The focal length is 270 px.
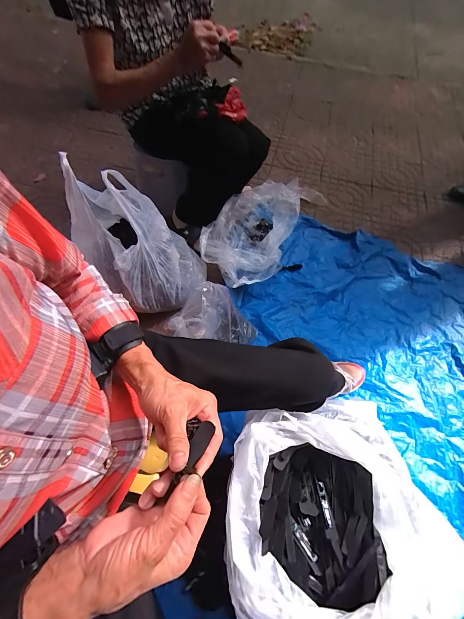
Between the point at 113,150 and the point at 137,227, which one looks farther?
the point at 113,150

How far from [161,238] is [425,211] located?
4.286 feet

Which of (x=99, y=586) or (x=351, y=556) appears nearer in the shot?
(x=99, y=586)

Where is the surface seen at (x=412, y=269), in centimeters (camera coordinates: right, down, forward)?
(70.3, -15.4, 105.5)

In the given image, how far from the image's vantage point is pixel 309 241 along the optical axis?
1.139 m

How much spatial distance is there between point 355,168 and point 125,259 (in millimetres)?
1336

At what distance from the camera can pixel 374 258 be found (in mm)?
1057

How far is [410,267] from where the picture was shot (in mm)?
1054

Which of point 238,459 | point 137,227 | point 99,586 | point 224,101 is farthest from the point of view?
point 224,101

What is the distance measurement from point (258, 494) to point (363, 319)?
74.7cm

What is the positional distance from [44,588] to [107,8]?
0.994m

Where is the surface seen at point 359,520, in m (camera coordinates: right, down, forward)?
(0.190, 0.314, 0.402)

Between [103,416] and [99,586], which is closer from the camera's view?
[99,586]

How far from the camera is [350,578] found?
0.366 m

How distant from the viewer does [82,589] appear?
0.200 meters

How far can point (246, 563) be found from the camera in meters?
0.346

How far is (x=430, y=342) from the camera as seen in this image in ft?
3.056

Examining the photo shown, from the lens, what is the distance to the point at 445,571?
0.454 m

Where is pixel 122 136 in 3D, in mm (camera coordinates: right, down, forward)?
(-544, -861, 1346)

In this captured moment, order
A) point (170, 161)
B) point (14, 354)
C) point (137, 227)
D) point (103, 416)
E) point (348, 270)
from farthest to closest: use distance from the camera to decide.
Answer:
point (348, 270) → point (170, 161) → point (137, 227) → point (103, 416) → point (14, 354)

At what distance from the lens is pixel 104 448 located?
30.0 centimetres

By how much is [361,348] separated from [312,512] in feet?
1.989

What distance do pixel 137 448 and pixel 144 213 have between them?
23.02 inches
